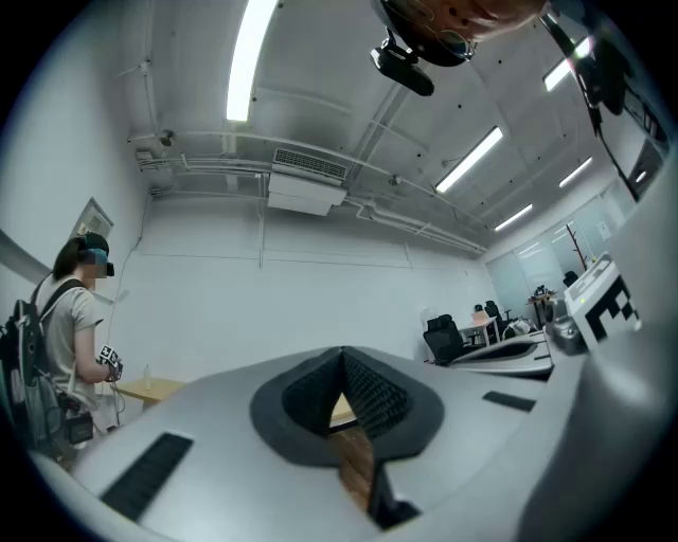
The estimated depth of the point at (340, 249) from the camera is 2.10 m.
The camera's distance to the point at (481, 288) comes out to 3.64 m.
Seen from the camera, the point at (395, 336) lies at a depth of 1.99 m.
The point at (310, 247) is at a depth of 1.93 m.
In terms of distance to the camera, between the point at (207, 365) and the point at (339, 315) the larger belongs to the point at (339, 315).
